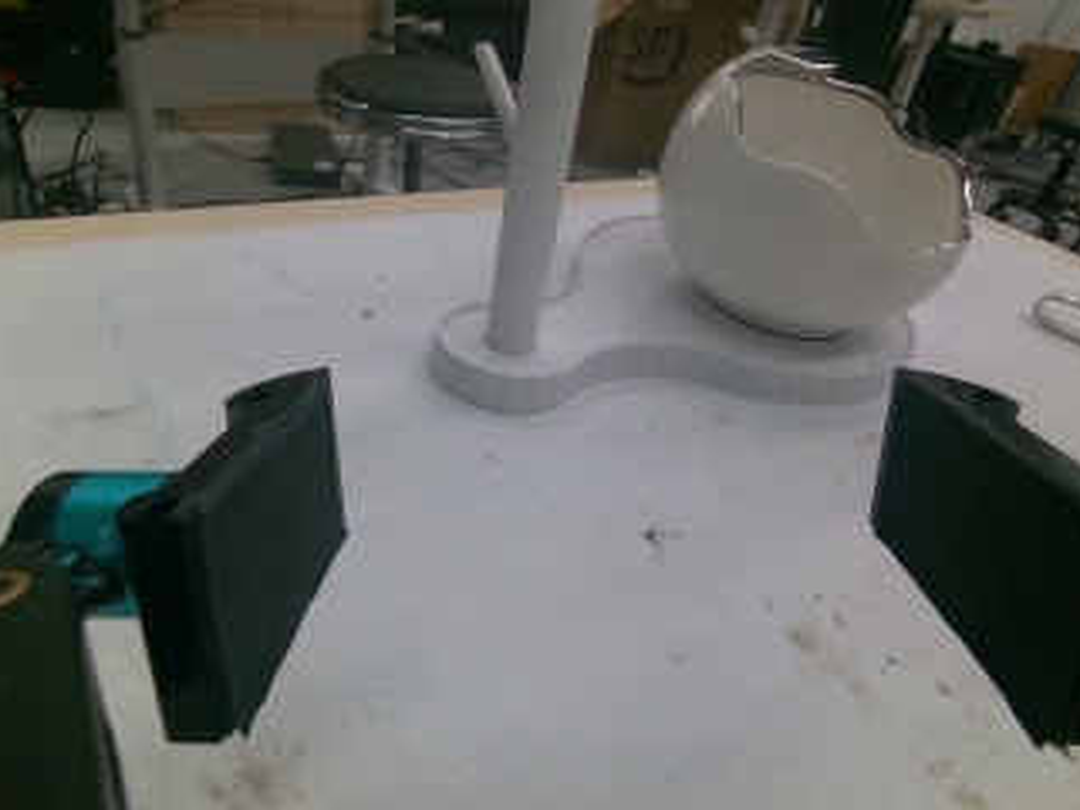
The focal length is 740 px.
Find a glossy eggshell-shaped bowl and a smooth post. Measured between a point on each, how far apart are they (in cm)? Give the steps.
Glossy eggshell-shaped bowl: pixel (815, 210), depth ≈ 26.8 cm
Smooth post: pixel (531, 237), depth ≈ 25.2 cm
Gap in the image plane ≈ 10.5 cm
Depth gap = 26.8 - 25.2 = 1.6 cm
Distance = √(gap in the image plane² + depth gap²) = √(10.5² + 1.6²) = 10.6 cm
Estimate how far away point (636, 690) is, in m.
0.181
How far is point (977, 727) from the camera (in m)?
0.189
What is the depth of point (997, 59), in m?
3.232
